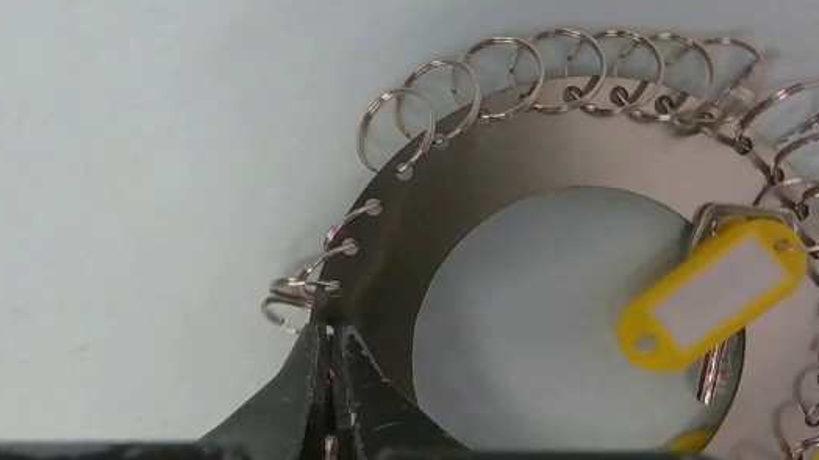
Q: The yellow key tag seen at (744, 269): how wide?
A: around 22 millimeters
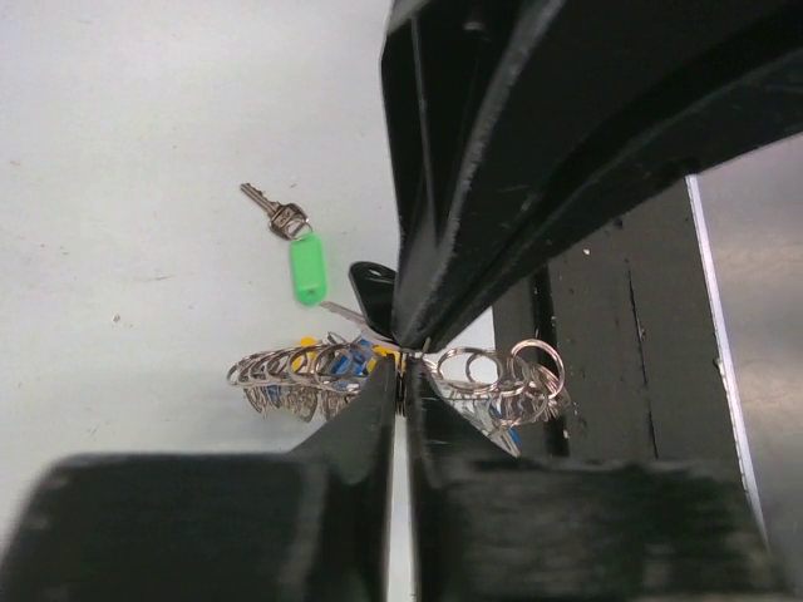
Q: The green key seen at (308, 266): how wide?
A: around 22 millimeters
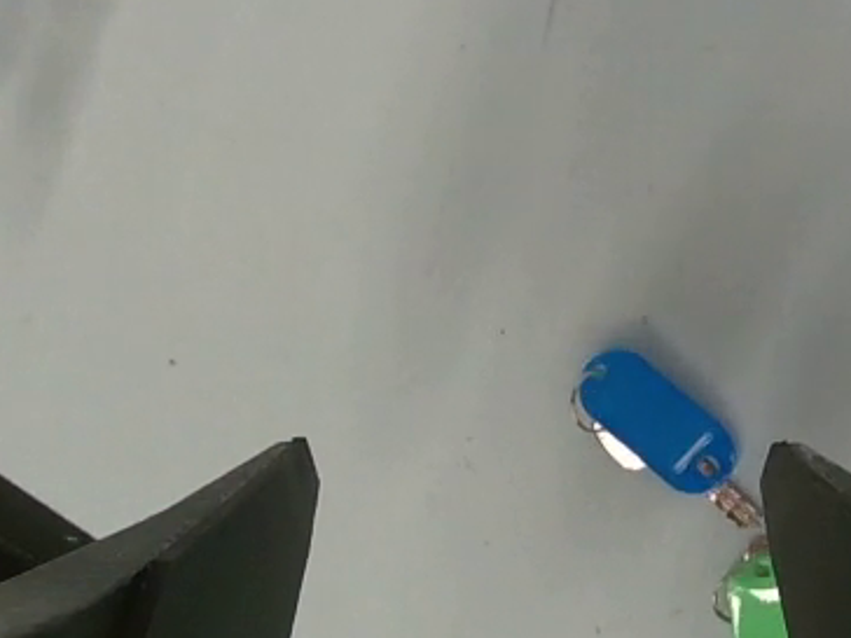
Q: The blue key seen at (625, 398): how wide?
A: around 20 millimeters
